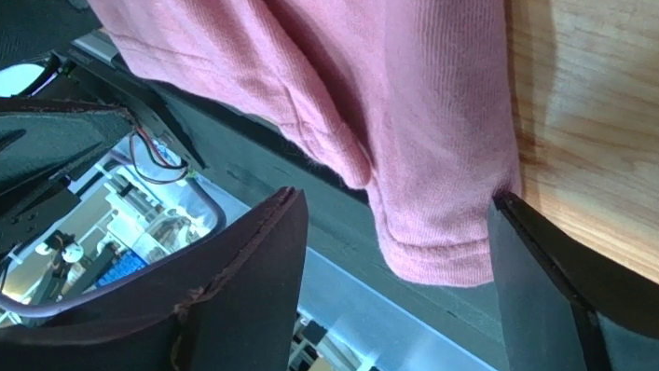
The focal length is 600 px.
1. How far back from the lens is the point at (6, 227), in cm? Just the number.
39.5
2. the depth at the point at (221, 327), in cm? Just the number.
8.8
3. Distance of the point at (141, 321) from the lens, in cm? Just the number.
7.6
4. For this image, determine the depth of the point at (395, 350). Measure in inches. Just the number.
20.2
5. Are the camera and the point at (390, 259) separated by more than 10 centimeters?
Yes
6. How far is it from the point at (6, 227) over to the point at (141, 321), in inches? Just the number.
14.3
